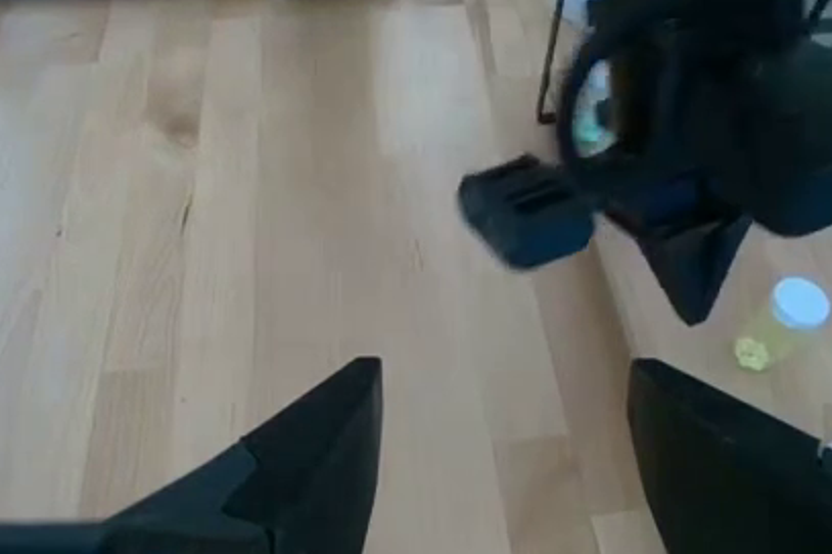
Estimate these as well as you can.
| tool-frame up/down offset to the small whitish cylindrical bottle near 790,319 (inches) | down by 3.2 |
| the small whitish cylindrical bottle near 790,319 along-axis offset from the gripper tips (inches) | 7.8 |
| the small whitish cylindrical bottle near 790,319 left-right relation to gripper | right |
